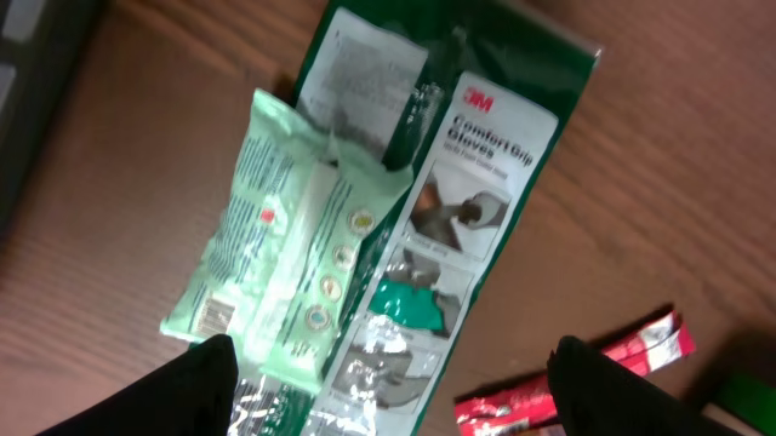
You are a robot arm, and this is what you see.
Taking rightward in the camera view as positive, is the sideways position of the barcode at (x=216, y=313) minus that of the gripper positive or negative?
negative
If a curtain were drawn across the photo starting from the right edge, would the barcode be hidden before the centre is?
no
